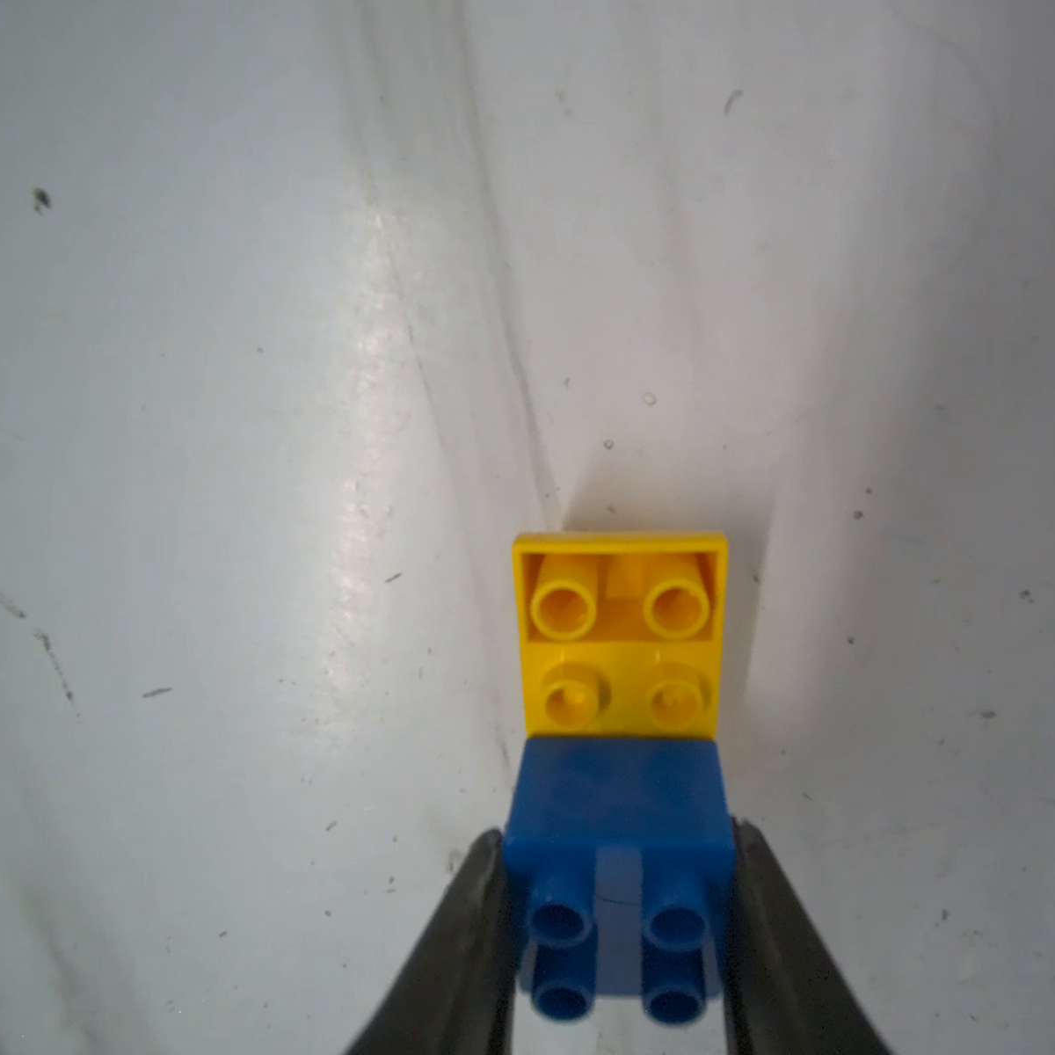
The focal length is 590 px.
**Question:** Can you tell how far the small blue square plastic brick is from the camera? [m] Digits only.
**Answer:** 0.076

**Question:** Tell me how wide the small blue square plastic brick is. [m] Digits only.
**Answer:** 0.029

